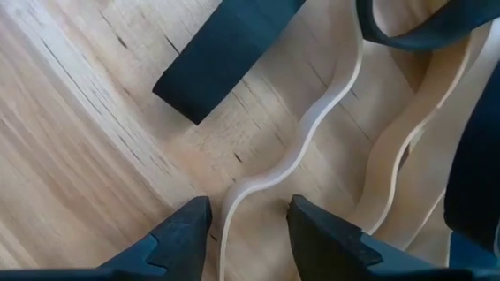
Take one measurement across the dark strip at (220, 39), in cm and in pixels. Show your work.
Physical size ≈ 1.9 cm
Edge pixels: (203, 25), (252, 65)
Size in the image = √((252 - 203)² + (65 - 25)²) = 63 px
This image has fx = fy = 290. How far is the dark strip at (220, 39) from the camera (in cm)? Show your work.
Depth = focal length × physical size / size in the image = 290 × 1.9 / 63 = 8.7 cm
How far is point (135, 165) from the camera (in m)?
0.100
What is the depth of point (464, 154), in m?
0.082
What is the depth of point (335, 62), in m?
0.103
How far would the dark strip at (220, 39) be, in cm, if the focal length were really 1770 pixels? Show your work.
Depth = focal length × physical size / size in the image = 1770 × 1.9 / 63 = 53.4 cm
